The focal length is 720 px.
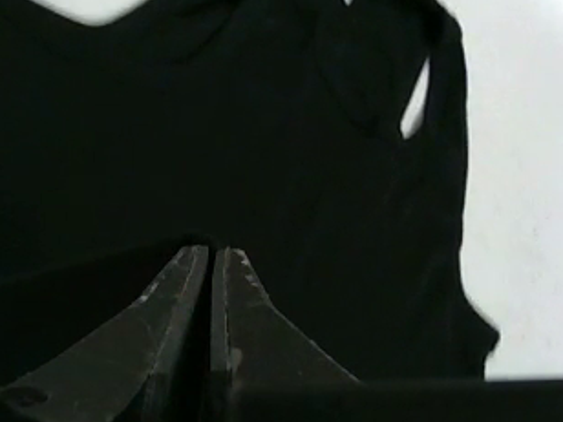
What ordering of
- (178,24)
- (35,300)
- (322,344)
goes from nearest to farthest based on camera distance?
(35,300)
(178,24)
(322,344)

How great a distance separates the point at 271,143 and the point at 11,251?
0.544 ft

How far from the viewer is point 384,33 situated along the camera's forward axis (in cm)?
49.8

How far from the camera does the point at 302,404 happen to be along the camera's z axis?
3.3cm

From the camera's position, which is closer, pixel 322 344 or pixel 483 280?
pixel 322 344

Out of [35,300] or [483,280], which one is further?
[483,280]

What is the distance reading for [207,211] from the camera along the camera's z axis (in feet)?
1.227

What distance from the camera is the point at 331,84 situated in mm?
454

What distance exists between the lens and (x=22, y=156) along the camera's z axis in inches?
12.36

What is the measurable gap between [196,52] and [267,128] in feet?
0.200

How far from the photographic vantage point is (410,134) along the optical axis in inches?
19.77

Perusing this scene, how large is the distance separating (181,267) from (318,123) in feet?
1.059

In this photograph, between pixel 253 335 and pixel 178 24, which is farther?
pixel 178 24

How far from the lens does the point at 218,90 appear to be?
0.393 m

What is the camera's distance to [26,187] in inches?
12.34

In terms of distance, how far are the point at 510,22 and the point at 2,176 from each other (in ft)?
1.557

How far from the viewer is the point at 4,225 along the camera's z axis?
0.997 feet

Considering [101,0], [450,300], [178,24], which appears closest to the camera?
[101,0]

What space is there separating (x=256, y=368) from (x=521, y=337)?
1.676 ft

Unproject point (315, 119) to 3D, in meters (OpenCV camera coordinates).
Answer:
(0.020, -0.056, 0.440)

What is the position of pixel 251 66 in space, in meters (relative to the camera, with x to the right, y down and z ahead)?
(-0.018, -0.084, 0.412)

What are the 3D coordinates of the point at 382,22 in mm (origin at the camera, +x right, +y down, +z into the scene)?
(70, -131, 498)

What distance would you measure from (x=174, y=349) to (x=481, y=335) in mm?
459
